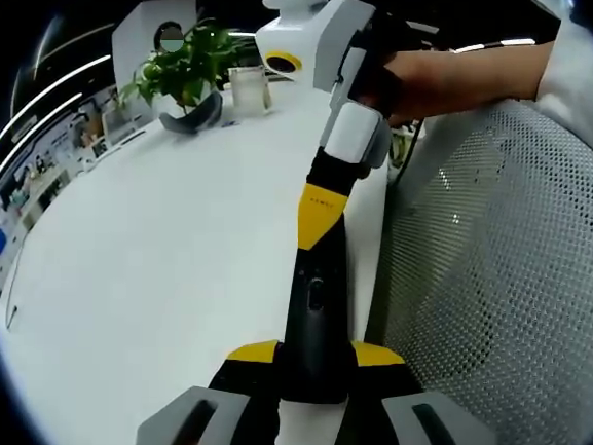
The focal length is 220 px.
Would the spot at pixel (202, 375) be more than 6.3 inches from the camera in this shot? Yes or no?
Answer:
No
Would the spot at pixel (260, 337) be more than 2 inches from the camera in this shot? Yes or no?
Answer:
Yes
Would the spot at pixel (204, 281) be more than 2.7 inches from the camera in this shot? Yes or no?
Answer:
Yes
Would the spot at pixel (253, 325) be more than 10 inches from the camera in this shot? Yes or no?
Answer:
No
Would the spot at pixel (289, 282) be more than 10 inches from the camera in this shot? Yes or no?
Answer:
No
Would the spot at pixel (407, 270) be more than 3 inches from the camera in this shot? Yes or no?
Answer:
Yes
